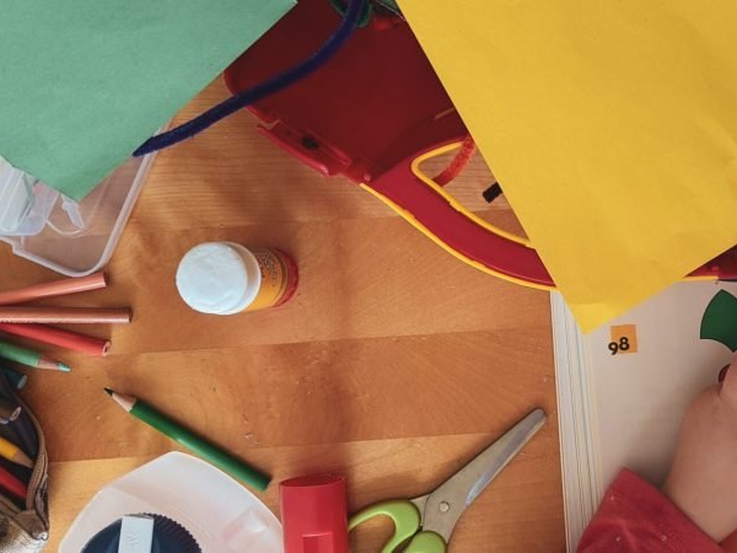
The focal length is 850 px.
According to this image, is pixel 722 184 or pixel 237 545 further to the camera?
pixel 237 545

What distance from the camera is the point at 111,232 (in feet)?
1.57

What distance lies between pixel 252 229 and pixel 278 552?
172 mm

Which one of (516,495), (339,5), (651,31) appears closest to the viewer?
(651,31)

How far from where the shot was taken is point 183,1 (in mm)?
275

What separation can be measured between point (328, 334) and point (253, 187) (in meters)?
0.09

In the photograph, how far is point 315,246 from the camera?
18.0 inches

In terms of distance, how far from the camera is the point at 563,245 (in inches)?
11.9

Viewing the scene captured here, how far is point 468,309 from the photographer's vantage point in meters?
0.44

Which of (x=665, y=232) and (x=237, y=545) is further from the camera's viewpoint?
(x=237, y=545)

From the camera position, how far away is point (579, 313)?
0.31 m

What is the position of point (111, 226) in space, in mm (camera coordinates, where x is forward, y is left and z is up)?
(477, 134, 26)

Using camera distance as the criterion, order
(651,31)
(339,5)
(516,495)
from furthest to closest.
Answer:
(516,495) > (339,5) > (651,31)

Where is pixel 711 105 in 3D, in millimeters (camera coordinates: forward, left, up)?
(279, -118, 59)

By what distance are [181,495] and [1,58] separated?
0.27 m

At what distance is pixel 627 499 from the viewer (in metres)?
0.42

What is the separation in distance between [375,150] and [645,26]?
163mm

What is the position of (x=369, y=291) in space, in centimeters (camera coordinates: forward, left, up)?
(45, 0, -1)

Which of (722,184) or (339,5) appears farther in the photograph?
(339,5)

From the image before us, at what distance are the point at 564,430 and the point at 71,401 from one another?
26 centimetres

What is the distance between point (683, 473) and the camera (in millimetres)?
413

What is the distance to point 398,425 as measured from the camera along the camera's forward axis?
449 millimetres

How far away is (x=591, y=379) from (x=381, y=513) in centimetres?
13
